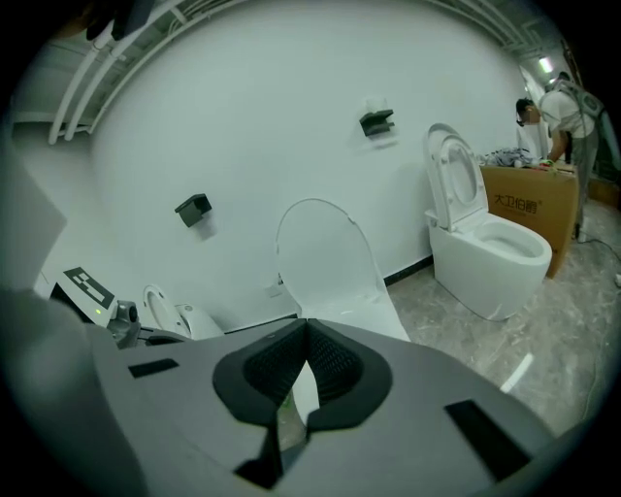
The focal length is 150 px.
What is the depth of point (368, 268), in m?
0.515
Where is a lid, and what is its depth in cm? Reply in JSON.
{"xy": [325, 257], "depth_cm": 53.5}
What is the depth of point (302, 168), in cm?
72.0
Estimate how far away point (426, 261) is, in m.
0.966
